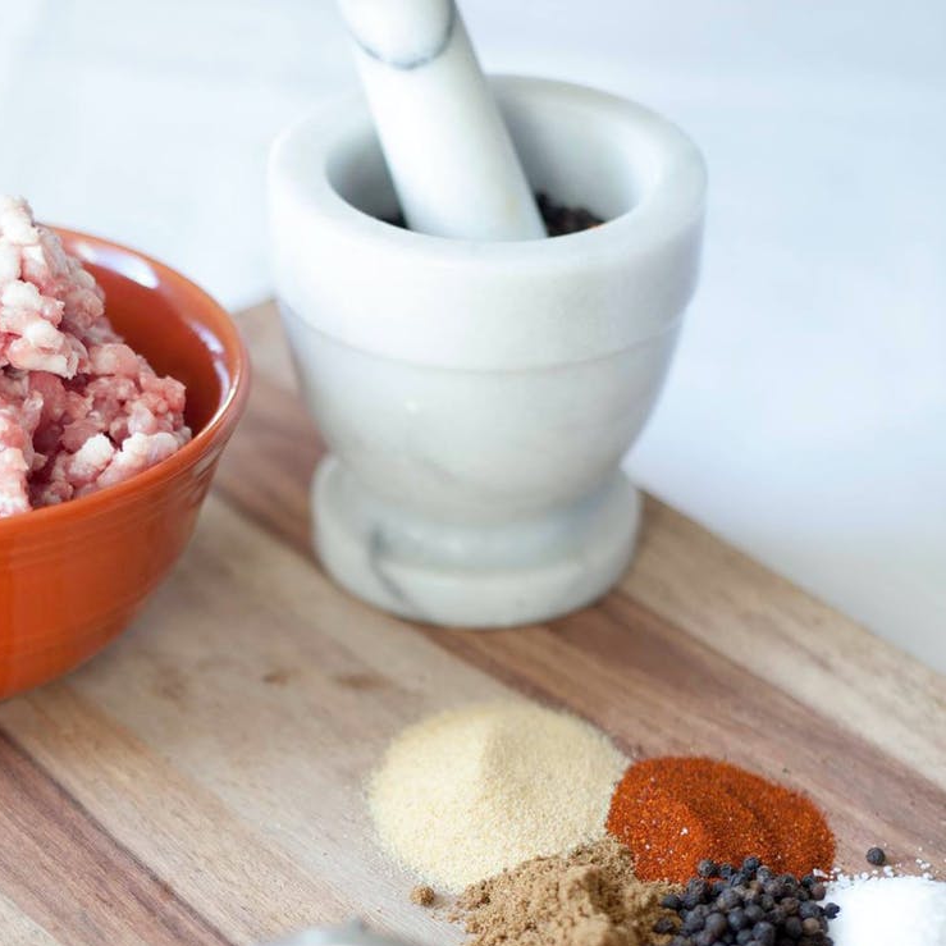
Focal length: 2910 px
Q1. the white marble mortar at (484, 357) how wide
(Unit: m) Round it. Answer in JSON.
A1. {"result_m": 0.09}

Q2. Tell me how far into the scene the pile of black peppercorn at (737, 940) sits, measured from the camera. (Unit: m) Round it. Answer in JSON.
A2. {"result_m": 0.57}

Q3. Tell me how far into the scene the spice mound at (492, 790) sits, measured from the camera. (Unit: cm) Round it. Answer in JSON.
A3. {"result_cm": 62}

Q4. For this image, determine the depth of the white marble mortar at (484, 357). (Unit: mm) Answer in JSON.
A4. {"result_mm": 627}

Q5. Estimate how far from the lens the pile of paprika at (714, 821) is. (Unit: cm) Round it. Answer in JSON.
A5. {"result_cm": 61}

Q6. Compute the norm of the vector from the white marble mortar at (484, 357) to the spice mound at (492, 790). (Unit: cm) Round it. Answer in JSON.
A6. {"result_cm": 9}

